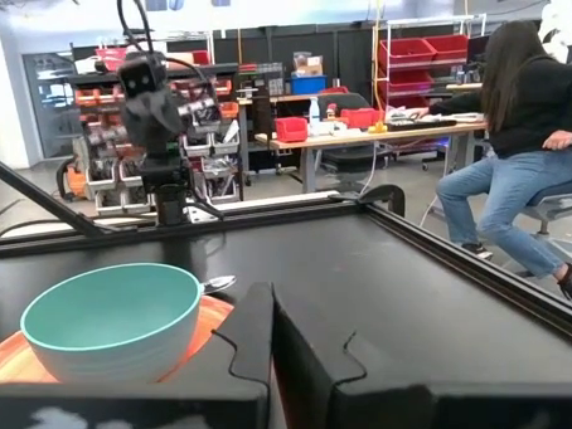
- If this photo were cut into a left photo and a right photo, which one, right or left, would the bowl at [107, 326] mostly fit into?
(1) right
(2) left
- (2) left
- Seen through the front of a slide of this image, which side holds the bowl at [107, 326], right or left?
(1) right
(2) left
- (2) left
